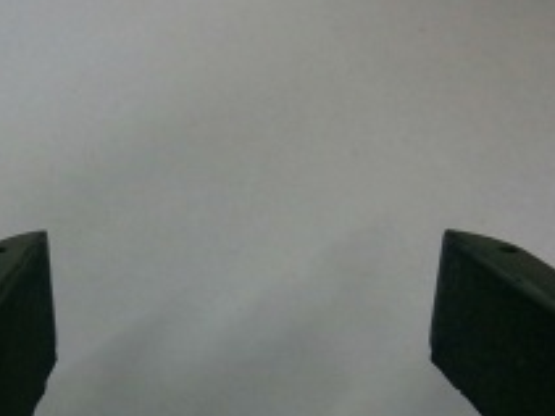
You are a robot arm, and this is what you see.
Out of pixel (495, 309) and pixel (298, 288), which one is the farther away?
Pixel (298, 288).

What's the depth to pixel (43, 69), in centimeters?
About 16.3 centimeters.

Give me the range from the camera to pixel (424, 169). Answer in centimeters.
About 16.3 centimeters.

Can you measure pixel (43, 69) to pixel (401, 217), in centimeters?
About 11.0 centimeters.

